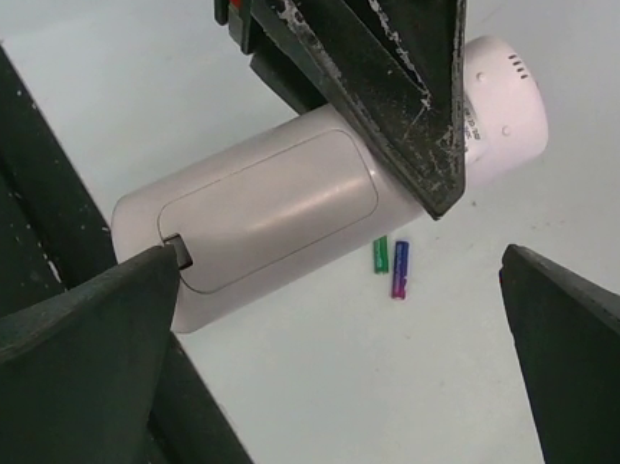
1. Say whether pixel (x=305, y=25) is located less than 30 centimeters from the camera that shot this.
yep
2. I need to know which of pixel (x=377, y=456) and pixel (x=525, y=260) is farther from the camera.
pixel (x=377, y=456)
3. What's the distance to pixel (x=114, y=82) from the camera position?
40.3 centimeters
4. Range to pixel (x=274, y=237)?
15.9 centimeters
5. What's the length of the vector from pixel (x=212, y=137) to pixel (x=305, y=25)?
27.1 centimeters
6. How much distance separates the camera from pixel (x=465, y=305)?
42.5 centimeters
7. Estimate the distance that separates pixel (x=274, y=237) and pixel (x=377, y=456).
27.1 centimeters
8. Find the depth of pixel (x=212, y=137).
41.0 centimeters
